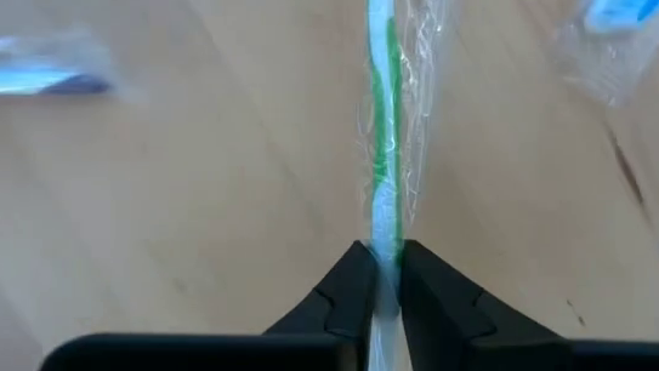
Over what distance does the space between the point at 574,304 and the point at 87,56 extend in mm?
203

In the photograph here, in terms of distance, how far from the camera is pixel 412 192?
0.138m

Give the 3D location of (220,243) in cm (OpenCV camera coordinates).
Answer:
(-4.2, 2.2, 15.4)

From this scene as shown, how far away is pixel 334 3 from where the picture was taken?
0.451 ft

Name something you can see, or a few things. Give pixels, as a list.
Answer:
- clear wrapper [380, 149]

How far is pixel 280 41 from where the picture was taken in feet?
0.467

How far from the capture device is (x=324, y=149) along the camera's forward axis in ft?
0.468

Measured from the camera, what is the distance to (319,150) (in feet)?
0.470

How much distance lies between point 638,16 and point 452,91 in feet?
0.201

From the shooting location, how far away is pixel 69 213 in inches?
6.54

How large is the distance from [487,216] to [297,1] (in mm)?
101

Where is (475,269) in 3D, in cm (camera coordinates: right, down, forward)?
(5.2, 3.0, 13.6)

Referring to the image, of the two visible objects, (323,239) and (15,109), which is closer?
(323,239)

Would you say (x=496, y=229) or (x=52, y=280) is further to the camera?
(x=52, y=280)

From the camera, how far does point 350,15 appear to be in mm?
137

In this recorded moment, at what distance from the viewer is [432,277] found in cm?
8.0

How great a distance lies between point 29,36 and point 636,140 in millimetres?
228
